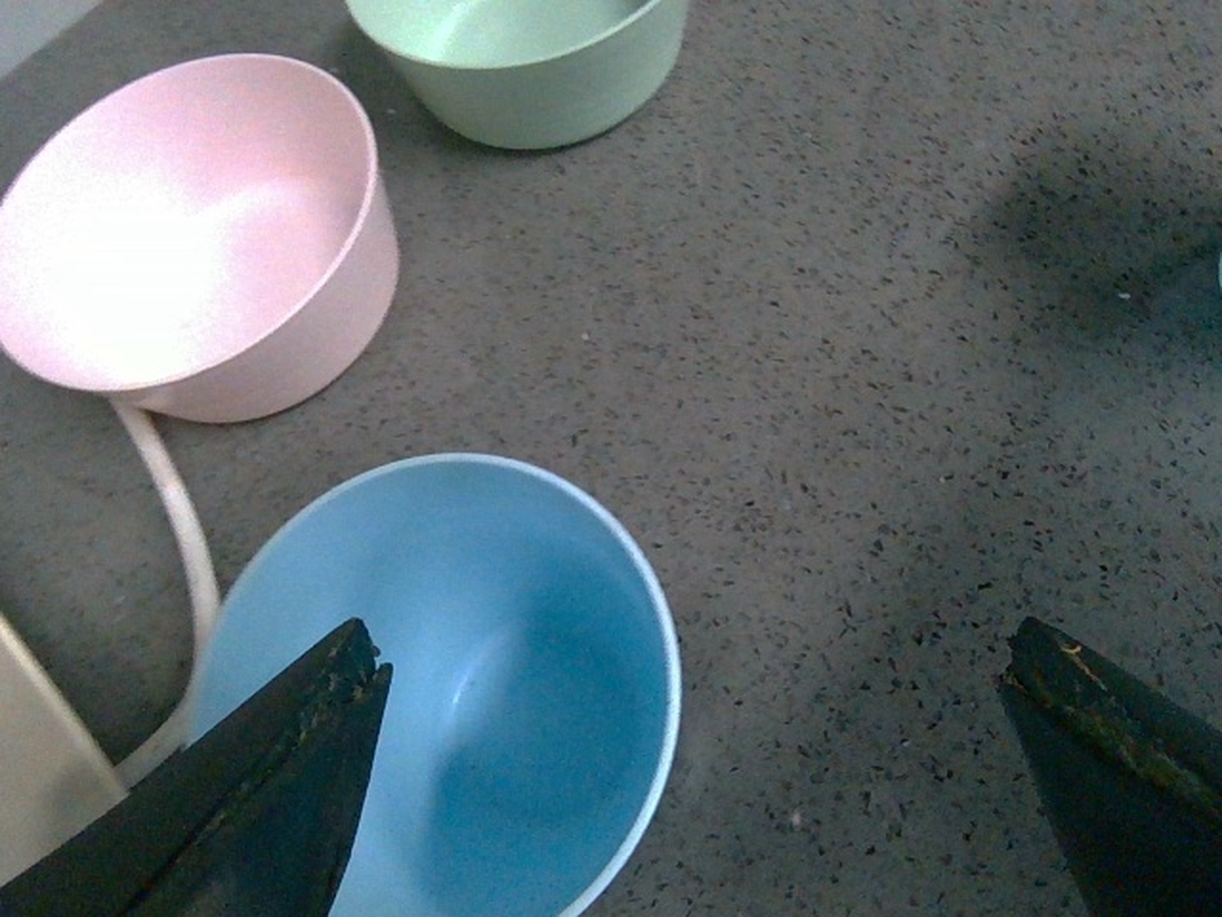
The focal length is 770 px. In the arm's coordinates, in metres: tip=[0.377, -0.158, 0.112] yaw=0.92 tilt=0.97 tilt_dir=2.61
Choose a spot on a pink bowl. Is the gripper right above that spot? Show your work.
Pink bowl: at (201, 249)
Going straight down, the gripper lands at: (711, 709)
Error right in the picture ≈ -0.173 m
Error up in the picture ≈ 0.156 m
Picture right, in the arm's axes = (cos(yaw), sin(yaw)) = (cos(0.92), sin(0.92)) = (0.606, 0.796)
Picture up, in the arm's axes = (-sin(yaw), cos(yaw)) = (-0.796, 0.606)
Move = error right × picture right + error up × picture up = -0.173 × (0.606, 0.796) + 0.156 × (-0.796, 0.606) = (-0.229, -0.043) m
Target = tip + move = (0.377, -0.158) + (-0.229, -0.043) = (0.148, -0.201) m
Distance to move = √((-0.229)² + (-0.043)²) = 0.233 m
Lined up (within 0.02 m)? 0.233 ≥ 0.02, so no
